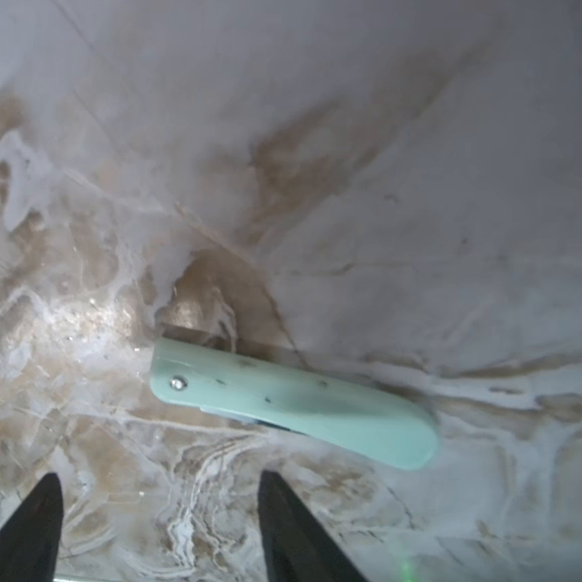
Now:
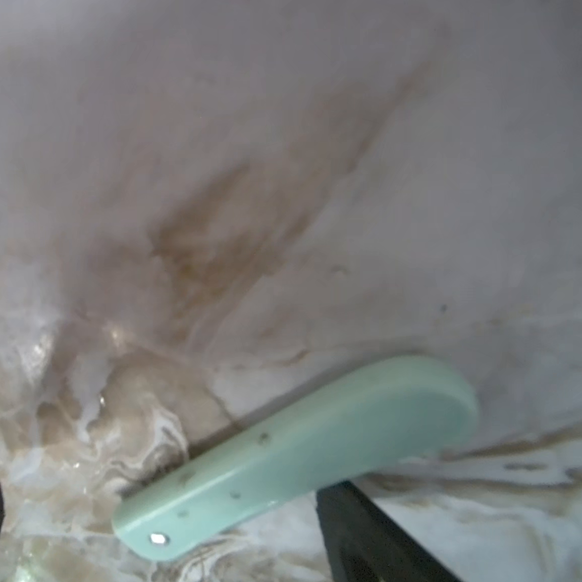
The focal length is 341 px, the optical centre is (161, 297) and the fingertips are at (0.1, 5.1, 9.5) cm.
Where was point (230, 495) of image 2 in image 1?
[264, 398]
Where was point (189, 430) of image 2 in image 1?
[241, 326]
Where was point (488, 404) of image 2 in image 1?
[484, 330]
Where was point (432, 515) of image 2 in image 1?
[426, 428]
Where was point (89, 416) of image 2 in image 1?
[160, 303]
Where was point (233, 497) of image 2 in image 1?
[265, 400]
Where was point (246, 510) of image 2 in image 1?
[272, 412]
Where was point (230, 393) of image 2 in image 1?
[282, 295]
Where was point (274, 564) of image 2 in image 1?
[284, 464]
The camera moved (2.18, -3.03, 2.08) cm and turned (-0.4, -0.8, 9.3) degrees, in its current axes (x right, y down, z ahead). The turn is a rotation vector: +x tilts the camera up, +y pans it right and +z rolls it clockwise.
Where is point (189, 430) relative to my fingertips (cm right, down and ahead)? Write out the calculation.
Match in image 1: (241, 326)
Lens distortion: small
Without the rotation = (241, 326) rotated by (0.4, 0.8, -9.3) degrees = (249, 310)
Disparity in y = 310 - 430 = -120 px
Pixels from centre = 310 - 297 = 13 px
Depth = (focal length × move down - pixels from centre × move ahead) / disparity = (341 × (-3.03) - 13 × 2.08) / (-120) = (-1033.23 - 27.04) / (-120) = -1060.27 / (-120) = 8.8 cm
Right of the camera ≈ 0.7 cm
Down from the camera ≈ 3.2 cm
Offset = (right, down, depth) - fingertips = (0.7, 3.2, 8.8) - (0.1, 5.1, 9.5) = (0.6, -1.9, -0.7) cm
Between the fingers? no
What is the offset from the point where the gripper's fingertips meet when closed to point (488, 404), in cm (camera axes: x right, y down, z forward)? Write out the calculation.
Match in image 1: (484, 330)
Lens distortion: small
Without the rotation = (484, 330) rotated by (0.4, 0.8, -9.3) degrees = (494, 274)
Disparity in y = 274 - 404 = -130 px
Pixels from centre = 274 - 297 = -23 px
Depth = (focal length × move down - pixels from centre × move ahead) / disparity = (341 × (-3.03) - (-23) × 2.08) / (-130) = (-1033.23 - (-47.84)) / (-130) = -985.39 / (-130) = 7.6 cm
Right of the camera ≈ 7.3 cm
Down from the camera ≈ 2.2 cm
Offset = (right, down, depth) - fingertips = (7.3, 2.2, 7.6) - (0.1, 5.1, 9.5) = (7.2, -2.9, -1.9) cm
Between the fingers? no
